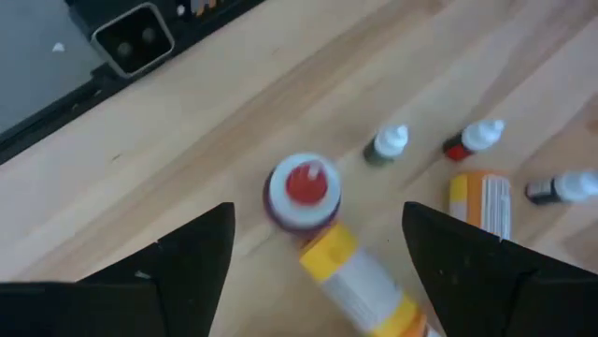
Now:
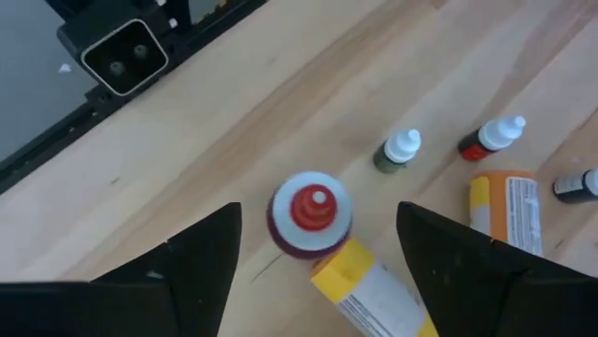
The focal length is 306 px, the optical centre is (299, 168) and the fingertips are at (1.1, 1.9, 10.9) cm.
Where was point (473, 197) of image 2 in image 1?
[453, 193]
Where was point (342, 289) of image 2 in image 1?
[327, 270]
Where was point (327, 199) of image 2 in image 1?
[320, 176]
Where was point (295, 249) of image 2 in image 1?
[288, 224]
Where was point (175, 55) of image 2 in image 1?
[181, 41]
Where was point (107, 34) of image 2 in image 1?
[120, 15]
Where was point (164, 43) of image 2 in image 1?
[172, 28]
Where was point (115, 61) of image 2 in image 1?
[123, 42]
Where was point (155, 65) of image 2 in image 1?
[161, 49]
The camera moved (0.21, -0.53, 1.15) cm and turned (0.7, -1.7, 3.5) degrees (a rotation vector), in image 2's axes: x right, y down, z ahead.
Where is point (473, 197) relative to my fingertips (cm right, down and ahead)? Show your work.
Match in image 1: (453, 193)
Lens distortion: small
With the camera's turn undone = (453, 193) rotated by (-0.7, 1.7, -3.5) degrees = (466, 187)
Parallax in y = 187 - 197 = -10 px
Pixels from centre = 187 - 168 = 19 px
Depth = (focal length * move down - pixels from centre * move ahead) / parallax = (306 * (-0.53) - 19 * 1.15) / (-10) = (-162.18 - 21.85) / (-10) = -184.03 / (-10) = 18.4 cm
Right of the camera = (x - centre x) * depth / focal length = (473 - 299) * 18.4 / 306 = 10.5 cm
Down from the camera = (y - centre y) * depth / focal length = (197 - 168) * 18.4 / 306 = 1.7 cm
From the fingertips = (right, down, depth) - fingertips = (10.5, 1.7, 18.4) - (1.1, 1.9, 10.9) = (9.4, -0.2, 7.5) cm
Would closing now pinch that exact spot? no
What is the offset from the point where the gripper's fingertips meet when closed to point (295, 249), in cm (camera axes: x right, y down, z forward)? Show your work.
Match in image 1: (288, 224)
Lens distortion: small
With the camera's turn undone = (288, 224) rotated by (-0.7, 1.7, -3.5) degrees = (301, 228)
Parallax in y = 228 - 249 = -21 px
Pixels from centre = 228 - 168 = 60 px
Depth = (focal length * move down - pixels from centre * move ahead) / parallax = (306 * (-0.53) - 60 * 1.15) / (-21) = (-162.18 - 69) / (-21) = -231.18 / (-21) = 11.0 cm
Right of the camera = (x - centre x) * depth / focal length = (295 - 299) * 11.0 / 306 = -0.1 cm
Down from the camera = (y - centre y) * depth / focal length = (249 - 168) * 11.0 / 306 = 2.9 cm
From the fingertips = (right, down, depth) - fingertips = (-0.1, 2.9, 11.0) - (1.1, 1.9, 10.9) = (-1.2, 1.0, 0.1) cm
Would closing now pinch that exact spot? maybe
